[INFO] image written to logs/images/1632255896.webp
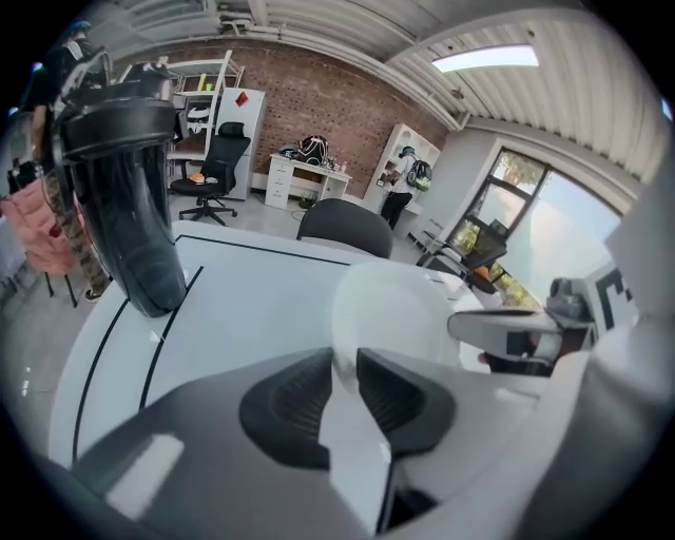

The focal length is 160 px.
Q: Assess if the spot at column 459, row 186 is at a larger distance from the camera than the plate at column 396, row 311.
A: Yes
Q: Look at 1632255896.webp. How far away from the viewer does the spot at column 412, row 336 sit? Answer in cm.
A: Maybe 13.9 cm.
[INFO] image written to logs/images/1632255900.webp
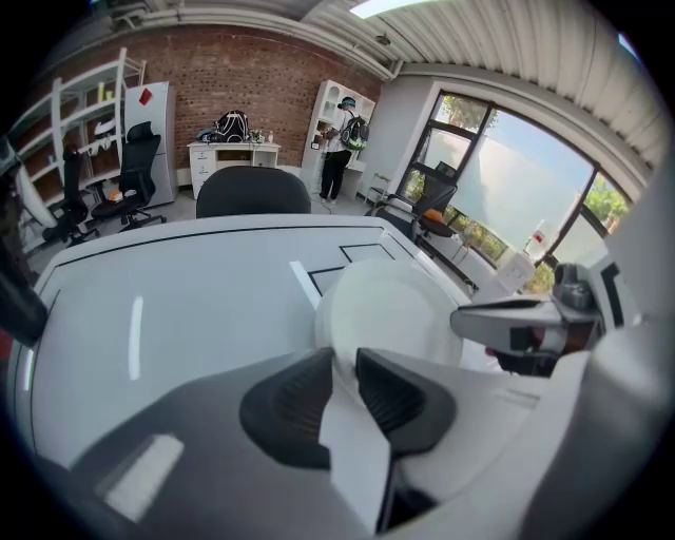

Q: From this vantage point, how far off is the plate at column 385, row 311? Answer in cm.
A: It's roughly 15.8 cm from the lens.
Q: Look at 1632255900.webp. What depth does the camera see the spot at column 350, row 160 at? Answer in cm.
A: Depth: 246.7 cm.
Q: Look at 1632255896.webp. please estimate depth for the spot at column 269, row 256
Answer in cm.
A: Depth: 24.3 cm.
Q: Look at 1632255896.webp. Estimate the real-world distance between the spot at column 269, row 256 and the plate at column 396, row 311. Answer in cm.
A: Somewhere around 20.6 cm.
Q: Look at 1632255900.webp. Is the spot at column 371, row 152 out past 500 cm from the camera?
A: No
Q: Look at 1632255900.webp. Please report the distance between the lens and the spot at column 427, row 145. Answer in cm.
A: Approximately 219.8 cm.
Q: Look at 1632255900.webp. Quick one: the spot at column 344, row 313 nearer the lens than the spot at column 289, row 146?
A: Yes
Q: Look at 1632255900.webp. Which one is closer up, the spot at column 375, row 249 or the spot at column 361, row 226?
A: That's the spot at column 375, row 249.
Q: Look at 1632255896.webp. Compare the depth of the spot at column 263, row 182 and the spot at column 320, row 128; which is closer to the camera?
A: The spot at column 320, row 128 is nearer.
